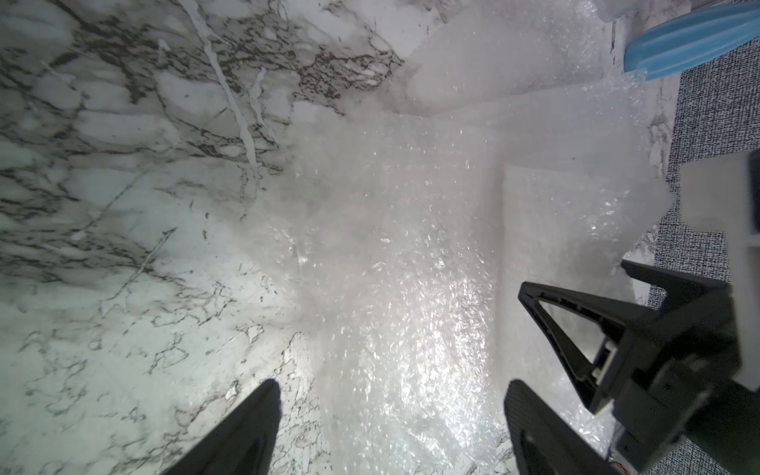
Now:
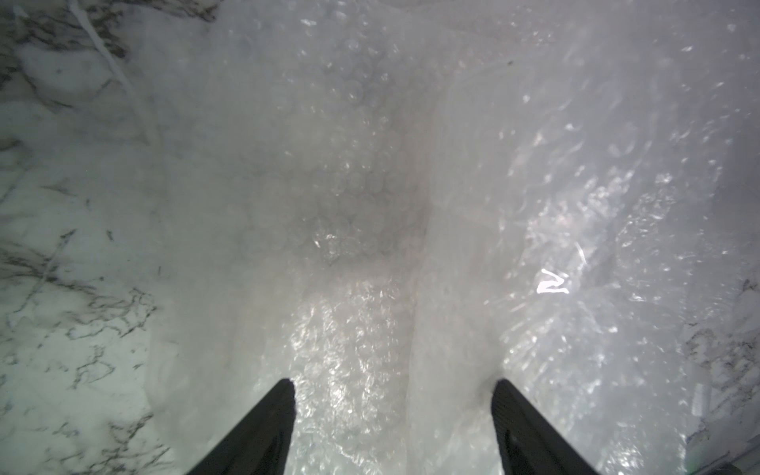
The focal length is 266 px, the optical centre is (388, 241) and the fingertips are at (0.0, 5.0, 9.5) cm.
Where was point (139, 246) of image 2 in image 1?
[227, 245]
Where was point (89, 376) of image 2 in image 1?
[165, 361]
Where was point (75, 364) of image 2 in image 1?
[154, 350]
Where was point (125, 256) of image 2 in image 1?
[214, 253]
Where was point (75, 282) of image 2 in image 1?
[168, 273]
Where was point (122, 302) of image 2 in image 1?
[205, 293]
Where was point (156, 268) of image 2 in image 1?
[238, 265]
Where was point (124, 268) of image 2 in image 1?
[211, 263]
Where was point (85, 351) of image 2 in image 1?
[165, 337]
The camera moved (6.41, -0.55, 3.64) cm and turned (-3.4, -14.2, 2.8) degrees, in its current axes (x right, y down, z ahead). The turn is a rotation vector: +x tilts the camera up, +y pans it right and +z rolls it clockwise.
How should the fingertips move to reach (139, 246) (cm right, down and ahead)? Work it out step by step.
Match in image 1: (227, 245)
Lens distortion: small
With the camera's turn undone = (227, 245) rotated by (3.4, 14.2, -2.8) degrees = (307, 235)
Disparity in x = 307 - 139 = 168 px
Pixels from centre = 307 - 388 = -81 px
Depth = (focal length · move right - pixels from centre · move ahead) / disparity = (266 · 6.41 - (-81) · 3.64) / 168 = (1705.06 - (-294.84)) / 168 = 1999.9 / 168 = 11.9 cm
Right of the camera = (x - centre x) · depth / focal length = (139 - 388) · 11.9 / 266 = -11.1 cm
Down from the camera = (y - centre y) · depth / focal length = (246 - 241) · 11.9 / 266 = 0.2 cm
Offset = (right, down, depth) - fingertips = (-11.1, 0.2, 11.9) - (0.0, 5.0, 9.5) = (-11.1, -4.8, 2.4) cm
Between the fingers? no
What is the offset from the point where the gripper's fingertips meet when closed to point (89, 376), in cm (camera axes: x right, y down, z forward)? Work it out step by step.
Match in image 1: (165, 361)
Lens distortion: small
With the camera's turn undone = (165, 361) rotated by (3.4, 14.2, -2.8) degrees = (267, 334)
Disparity in x = 267 - 89 = 178 px
Pixels from centre = 267 - 388 = -121 px
Depth = (focal length · move right - pixels from centre · move ahead) / disparity = (266 · 6.41 - (-121) · 3.64) / 178 = (1705.06 - (-440.44)) / 178 = 2145.5 / 178 = 12.1 cm
Right of the camera ≈ -13.7 cm
Down from the camera ≈ 5.7 cm
Offset = (right, down, depth) - fingertips = (-13.7, 5.7, 12.1) - (0.0, 5.0, 9.5) = (-13.7, 0.7, 2.6) cm
Between the fingers? no
